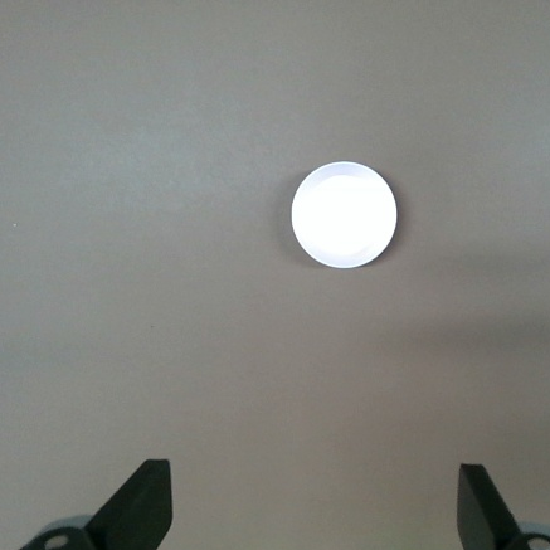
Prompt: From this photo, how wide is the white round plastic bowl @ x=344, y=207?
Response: Something like 120 mm.

